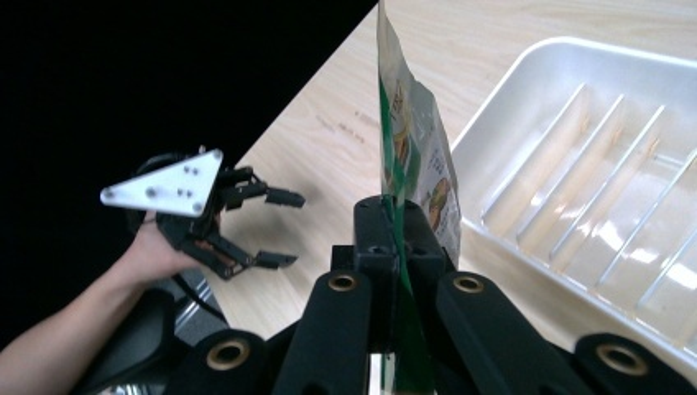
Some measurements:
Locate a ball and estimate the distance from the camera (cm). Not in frame
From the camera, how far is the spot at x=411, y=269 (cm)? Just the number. 7.8
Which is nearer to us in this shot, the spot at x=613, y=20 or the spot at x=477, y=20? spot at x=613, y=20
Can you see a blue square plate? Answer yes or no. No
